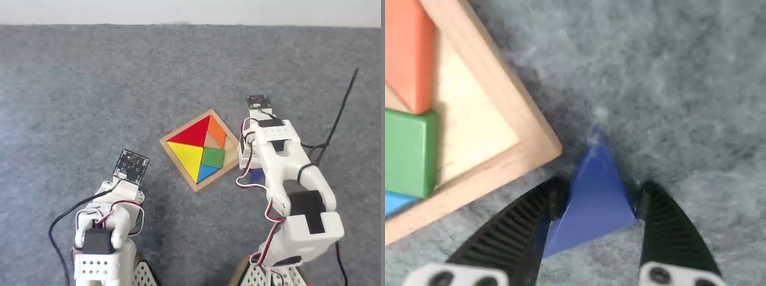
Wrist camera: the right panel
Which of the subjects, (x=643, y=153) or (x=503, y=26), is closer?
(x=503, y=26)

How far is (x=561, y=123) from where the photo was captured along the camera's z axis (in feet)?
0.356

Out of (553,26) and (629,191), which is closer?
(553,26)

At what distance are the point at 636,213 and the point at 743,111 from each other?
0.060 meters

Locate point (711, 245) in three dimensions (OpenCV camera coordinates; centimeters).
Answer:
(6.4, 5.0, 13.3)

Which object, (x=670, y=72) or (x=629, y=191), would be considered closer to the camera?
(x=670, y=72)

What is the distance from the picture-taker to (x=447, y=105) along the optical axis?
104 mm

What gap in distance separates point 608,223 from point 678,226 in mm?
34

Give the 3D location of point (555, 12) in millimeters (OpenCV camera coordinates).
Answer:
(-9, -44, 91)

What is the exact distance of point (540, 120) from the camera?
0.328 feet

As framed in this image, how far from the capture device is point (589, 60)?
9.8cm

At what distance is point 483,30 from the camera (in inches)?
3.58

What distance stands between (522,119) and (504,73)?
0.017 meters

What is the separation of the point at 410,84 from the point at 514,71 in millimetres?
35

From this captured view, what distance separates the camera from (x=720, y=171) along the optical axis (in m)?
0.115

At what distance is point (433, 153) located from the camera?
108 mm

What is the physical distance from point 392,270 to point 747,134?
0.623 ft

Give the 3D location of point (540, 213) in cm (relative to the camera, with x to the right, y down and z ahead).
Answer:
(-1.5, 2.6, 10.0)

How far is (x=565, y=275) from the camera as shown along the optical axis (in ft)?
0.473

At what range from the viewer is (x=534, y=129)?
0.327 ft

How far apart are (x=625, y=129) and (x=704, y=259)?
5.3 cm
